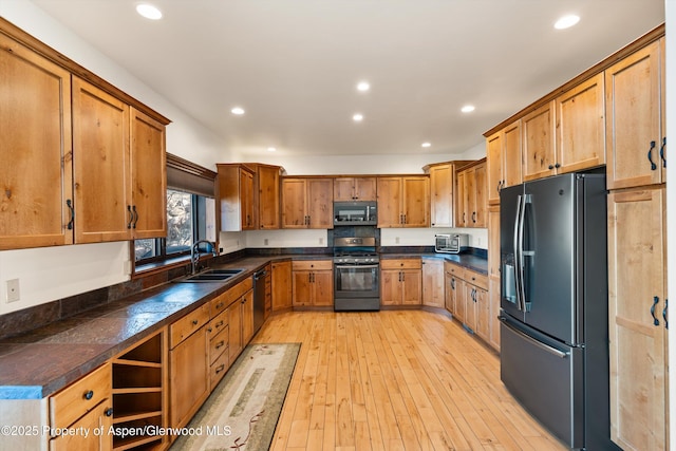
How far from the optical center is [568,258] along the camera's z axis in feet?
5.96

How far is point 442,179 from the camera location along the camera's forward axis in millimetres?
4930

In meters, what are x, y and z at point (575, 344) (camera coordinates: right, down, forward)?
(1.49, 0.75, 1.80)

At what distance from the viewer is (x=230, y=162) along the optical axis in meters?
4.75

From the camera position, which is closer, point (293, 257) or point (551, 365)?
point (551, 365)

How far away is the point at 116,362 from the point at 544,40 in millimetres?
3305

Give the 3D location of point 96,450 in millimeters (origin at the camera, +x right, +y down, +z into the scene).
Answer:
(-1085, 1011, 1287)

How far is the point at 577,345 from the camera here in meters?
1.79

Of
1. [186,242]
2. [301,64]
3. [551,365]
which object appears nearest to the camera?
[551,365]

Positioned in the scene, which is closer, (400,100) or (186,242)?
(400,100)

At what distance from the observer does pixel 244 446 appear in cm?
193

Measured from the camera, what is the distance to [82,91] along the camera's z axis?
1.56 metres

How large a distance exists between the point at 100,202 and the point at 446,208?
456cm

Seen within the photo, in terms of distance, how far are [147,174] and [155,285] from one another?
3.69ft

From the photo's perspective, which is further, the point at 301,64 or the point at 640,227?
the point at 301,64

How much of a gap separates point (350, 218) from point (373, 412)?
3.32 metres

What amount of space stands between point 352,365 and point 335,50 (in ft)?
9.51

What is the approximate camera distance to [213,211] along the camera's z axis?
396 cm

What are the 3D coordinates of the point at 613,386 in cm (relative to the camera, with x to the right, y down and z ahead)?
(166, 97, 173)

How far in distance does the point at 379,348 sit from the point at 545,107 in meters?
2.88

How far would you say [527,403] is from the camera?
2.18 m

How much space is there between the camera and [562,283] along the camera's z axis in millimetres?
1855

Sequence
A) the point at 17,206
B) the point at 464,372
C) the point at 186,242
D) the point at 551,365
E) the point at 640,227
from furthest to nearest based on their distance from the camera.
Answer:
the point at 186,242, the point at 464,372, the point at 551,365, the point at 640,227, the point at 17,206
